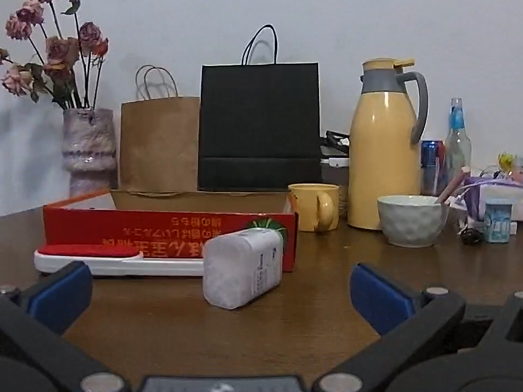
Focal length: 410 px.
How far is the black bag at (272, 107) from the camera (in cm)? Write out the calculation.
True size ≈ 24.8 cm
Edge pixels: (200, 109), (319, 106)
Size in pixels = √((319 - 200)² + (109 - 106)²) = 119 px
Depth = focal length × true size / size in pixels = 410 × 24.8 / 119 = 85.4 cm
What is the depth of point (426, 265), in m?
0.46
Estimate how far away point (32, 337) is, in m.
0.07
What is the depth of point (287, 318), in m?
0.34
